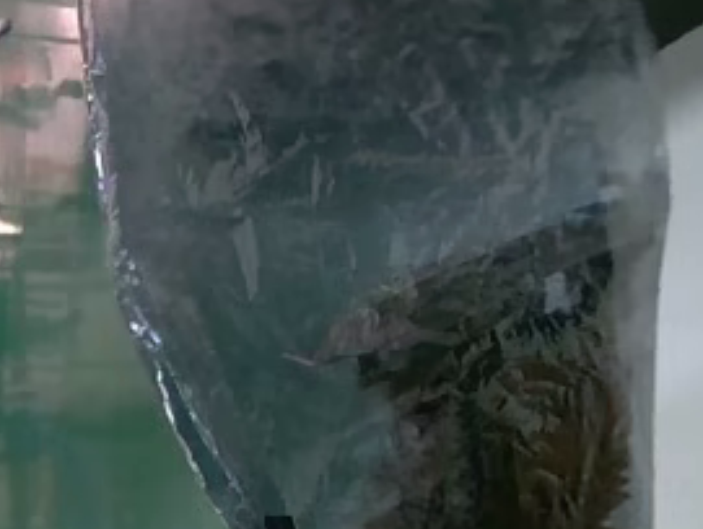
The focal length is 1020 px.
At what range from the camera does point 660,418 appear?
0.523 metres

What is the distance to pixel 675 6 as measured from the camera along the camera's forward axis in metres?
0.480

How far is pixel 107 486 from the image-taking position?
133.08 inches

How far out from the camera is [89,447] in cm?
355.0

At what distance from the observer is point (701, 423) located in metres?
0.506

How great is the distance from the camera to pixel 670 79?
0.523 m
